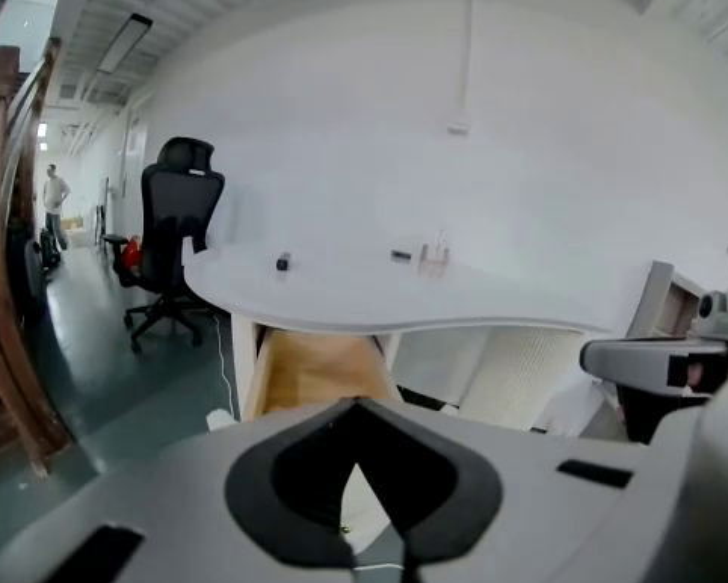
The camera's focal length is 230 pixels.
Find the depth of the spot at pixel (444, 171).
A. 12.4 cm B. 83.5 cm C. 44.2 cm D. 23.4 cm
B
Where along the depth axis is the spot at pixel (269, 206), counting from the camera?
A. 65.0 cm B. 116.0 cm C. 36.4 cm D. 20.4 cm
B
What depth does the camera see the spot at pixel (443, 142) at?
A. 80.8 cm B. 146.2 cm
A
What's the range from the camera to the spot at pixel (166, 396)?
A. 157.7 cm B. 81.2 cm
B
